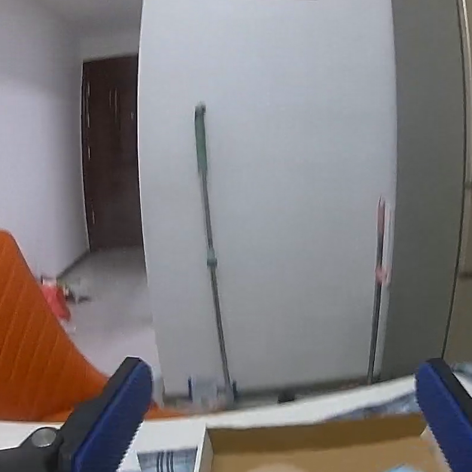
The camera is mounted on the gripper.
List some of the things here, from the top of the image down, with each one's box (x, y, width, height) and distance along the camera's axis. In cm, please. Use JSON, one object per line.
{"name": "brown door", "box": [82, 56, 60, 195], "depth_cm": 352.7}
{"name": "green mop", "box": [189, 103, 47, 301], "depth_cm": 147.5}

